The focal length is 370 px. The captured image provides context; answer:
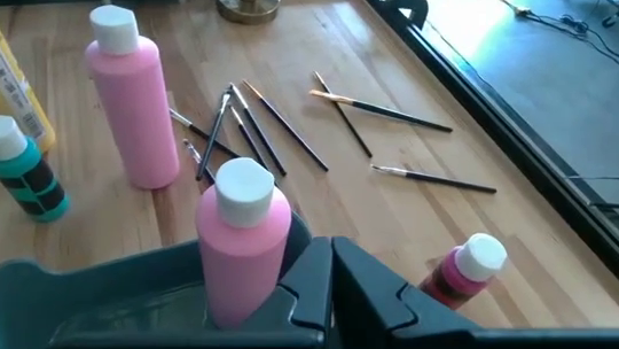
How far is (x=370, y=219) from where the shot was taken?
0.370 meters

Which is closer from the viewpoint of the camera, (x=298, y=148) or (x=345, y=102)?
(x=298, y=148)

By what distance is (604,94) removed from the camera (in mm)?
2198

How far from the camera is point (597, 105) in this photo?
83.46 inches

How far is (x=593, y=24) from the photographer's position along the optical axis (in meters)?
2.725

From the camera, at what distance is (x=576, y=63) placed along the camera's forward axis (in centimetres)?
237.8

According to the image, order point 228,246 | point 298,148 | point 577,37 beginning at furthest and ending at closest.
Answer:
point 577,37
point 298,148
point 228,246

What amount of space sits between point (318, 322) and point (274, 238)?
0.416 ft

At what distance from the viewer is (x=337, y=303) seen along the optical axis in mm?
89

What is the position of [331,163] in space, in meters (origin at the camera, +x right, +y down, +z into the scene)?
(0.024, -0.012, 0.409)

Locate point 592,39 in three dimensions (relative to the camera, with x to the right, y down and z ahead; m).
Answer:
(1.937, -0.924, 2.602)

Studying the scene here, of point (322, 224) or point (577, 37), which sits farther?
point (577, 37)

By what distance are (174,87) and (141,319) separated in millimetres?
278

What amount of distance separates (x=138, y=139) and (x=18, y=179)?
9.0cm

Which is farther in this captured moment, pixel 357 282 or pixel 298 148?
pixel 298 148

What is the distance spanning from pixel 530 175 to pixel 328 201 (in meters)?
0.248

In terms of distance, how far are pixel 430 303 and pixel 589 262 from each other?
1.357 feet

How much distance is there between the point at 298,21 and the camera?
0.584 meters

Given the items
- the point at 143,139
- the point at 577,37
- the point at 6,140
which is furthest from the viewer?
the point at 577,37

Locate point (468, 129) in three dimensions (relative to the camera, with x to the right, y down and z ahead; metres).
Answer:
(0.203, -0.058, 0.481)

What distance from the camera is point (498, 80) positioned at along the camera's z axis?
2119 mm

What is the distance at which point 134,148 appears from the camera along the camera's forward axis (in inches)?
12.12

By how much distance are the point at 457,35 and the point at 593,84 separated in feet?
2.757
